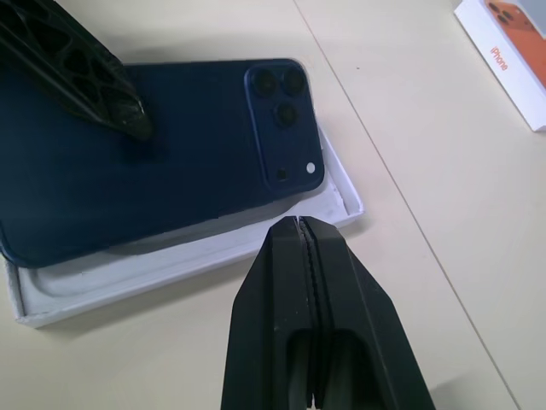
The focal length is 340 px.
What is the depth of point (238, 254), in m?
0.176
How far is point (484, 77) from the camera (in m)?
0.389
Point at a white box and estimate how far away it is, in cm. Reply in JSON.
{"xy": [183, 255], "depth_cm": 17.2}
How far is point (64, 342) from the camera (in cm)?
14.3
